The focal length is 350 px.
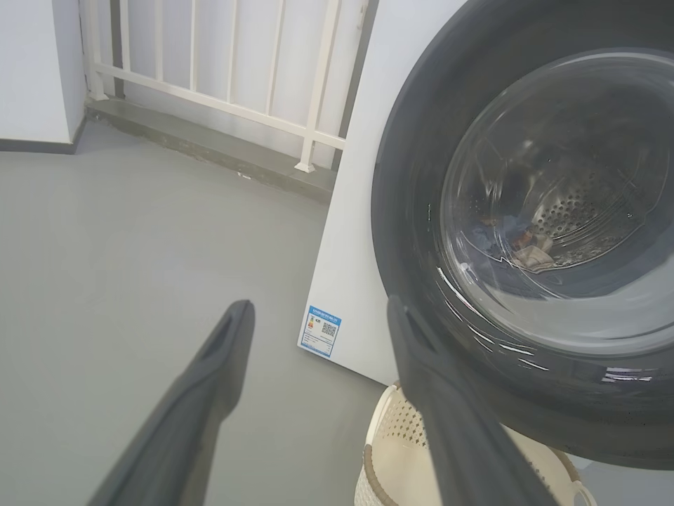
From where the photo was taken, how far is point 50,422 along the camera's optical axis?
46.5 centimetres

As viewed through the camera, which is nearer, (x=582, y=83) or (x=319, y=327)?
(x=582, y=83)

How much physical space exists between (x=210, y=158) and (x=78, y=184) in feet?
1.50

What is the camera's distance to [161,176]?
3.811 feet

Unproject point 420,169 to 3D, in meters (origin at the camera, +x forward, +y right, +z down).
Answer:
(0.443, 0.108, -0.109)

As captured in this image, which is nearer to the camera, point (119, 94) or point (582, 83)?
point (582, 83)

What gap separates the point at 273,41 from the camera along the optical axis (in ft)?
3.53

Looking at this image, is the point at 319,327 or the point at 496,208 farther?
the point at 319,327

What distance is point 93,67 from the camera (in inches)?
51.35

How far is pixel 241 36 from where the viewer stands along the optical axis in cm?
110.7

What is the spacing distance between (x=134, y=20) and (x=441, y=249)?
143.0 cm

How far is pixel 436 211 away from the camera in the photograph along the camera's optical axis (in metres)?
0.47

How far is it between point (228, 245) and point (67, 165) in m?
0.68

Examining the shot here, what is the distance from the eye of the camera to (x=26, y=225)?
79.6 centimetres

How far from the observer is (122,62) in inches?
50.44

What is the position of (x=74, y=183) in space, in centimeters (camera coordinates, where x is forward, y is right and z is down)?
(101.3, -80.7, -21.5)

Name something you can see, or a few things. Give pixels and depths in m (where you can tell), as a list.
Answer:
- white railing (232,66): 1.151 m
- clothes (510,237)
